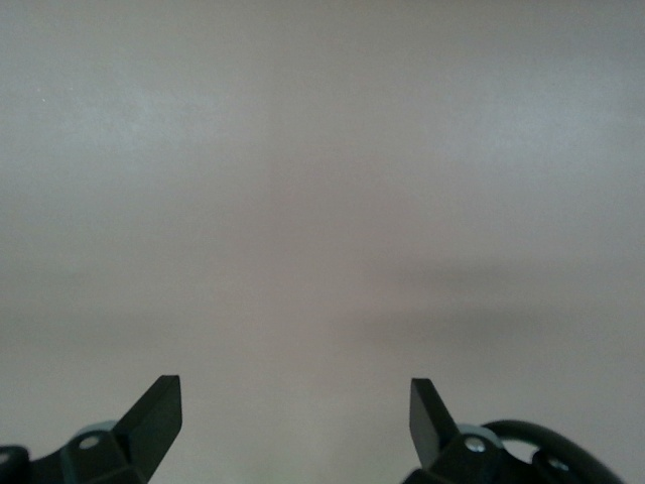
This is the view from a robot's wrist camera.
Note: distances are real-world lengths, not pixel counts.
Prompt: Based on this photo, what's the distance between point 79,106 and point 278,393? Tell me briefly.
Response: 48.6 cm

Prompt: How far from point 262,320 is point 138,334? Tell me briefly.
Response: The distance is about 18.1 cm.

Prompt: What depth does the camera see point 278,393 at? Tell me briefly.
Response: 58.8 cm, roughly.

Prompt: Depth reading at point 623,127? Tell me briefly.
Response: The camera is 54.4 cm from point 623,127.

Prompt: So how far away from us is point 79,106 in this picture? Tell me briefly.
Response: Close to 50.7 cm.

